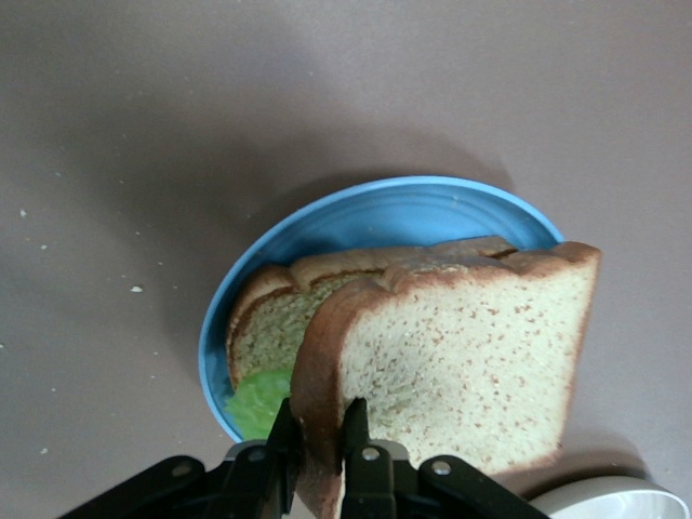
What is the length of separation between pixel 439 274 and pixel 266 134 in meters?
0.093

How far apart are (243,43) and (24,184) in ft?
0.352

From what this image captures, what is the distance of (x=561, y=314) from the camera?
0.176 metres

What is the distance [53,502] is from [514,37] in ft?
1.223

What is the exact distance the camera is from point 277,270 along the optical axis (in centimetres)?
19.3

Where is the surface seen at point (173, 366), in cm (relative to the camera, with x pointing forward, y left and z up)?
(23.0, 9.7, -5.6)

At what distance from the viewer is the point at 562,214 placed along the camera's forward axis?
0.723 feet

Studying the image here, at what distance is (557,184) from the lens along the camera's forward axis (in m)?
0.211

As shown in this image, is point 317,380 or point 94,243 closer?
point 317,380

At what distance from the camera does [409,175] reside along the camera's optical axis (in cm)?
19.6

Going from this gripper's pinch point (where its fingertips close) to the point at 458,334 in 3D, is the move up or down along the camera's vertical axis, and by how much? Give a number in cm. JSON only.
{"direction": "up", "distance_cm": 3.5}

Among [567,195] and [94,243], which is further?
[567,195]

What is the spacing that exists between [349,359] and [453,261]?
0.058 meters

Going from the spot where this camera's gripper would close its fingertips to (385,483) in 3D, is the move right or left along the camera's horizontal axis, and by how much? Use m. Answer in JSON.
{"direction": "right", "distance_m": 0.019}

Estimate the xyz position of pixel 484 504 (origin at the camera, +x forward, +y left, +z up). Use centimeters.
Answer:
(9.5, -3.1, -5.5)

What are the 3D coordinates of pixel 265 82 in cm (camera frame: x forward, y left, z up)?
(16.6, 3.4, 7.2)

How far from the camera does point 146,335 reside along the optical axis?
0.713ft

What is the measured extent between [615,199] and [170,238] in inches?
8.93

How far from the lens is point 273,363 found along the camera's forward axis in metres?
0.202

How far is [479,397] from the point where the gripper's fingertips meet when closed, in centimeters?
6.7

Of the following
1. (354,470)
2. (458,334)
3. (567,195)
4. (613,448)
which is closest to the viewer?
(354,470)

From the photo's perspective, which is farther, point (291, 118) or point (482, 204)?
point (482, 204)

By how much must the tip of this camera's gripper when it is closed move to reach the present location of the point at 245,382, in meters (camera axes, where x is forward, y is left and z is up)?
(0.041, 0.040, 0.004)

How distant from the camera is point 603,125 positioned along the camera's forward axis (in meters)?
0.199

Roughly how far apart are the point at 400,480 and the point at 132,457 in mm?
221

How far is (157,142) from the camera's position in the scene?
171mm

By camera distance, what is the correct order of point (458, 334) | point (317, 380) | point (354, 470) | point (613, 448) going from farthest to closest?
1. point (613, 448)
2. point (458, 334)
3. point (317, 380)
4. point (354, 470)
